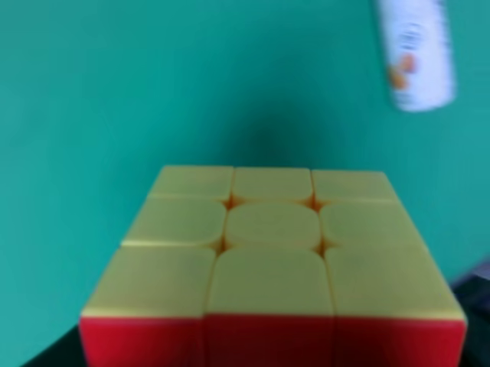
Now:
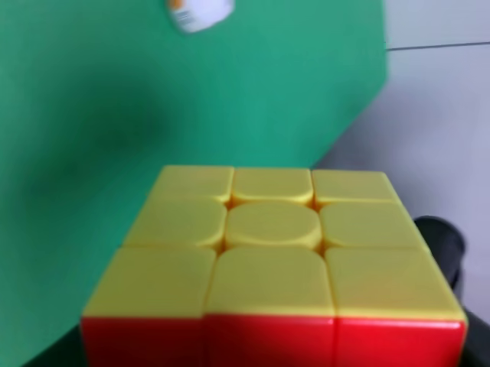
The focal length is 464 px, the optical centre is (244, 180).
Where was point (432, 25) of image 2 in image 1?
out of view
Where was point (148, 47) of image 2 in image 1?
[365, 121]
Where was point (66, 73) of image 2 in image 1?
[295, 133]
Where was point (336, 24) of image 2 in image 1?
out of view
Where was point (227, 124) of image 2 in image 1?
[417, 201]
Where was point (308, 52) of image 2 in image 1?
out of view
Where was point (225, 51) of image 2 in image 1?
[432, 134]
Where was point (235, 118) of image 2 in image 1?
[426, 198]
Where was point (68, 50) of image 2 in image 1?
[302, 115]
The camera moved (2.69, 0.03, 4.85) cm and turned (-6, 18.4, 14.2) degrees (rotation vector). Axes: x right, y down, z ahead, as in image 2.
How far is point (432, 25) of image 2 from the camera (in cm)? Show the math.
Match in image 1: out of view, so can't triangulate
Estimated depth ≈ 54.8 cm
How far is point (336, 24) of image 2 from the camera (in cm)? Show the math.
Match in image 1: out of view, so can't triangulate
Estimated depth ≈ 54.0 cm
